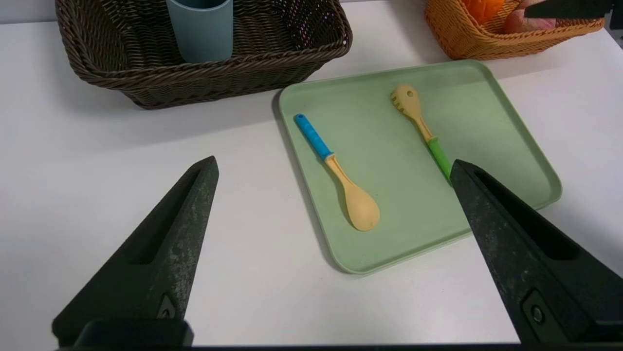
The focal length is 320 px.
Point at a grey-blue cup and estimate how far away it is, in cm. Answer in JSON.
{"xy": [202, 17], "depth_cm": 32.5}
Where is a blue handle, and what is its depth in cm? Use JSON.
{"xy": [303, 123], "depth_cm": 42.0}
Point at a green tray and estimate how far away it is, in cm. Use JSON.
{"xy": [371, 135], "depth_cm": 44.5}
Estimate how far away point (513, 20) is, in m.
0.540
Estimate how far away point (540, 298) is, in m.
0.075
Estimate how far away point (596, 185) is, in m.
0.495
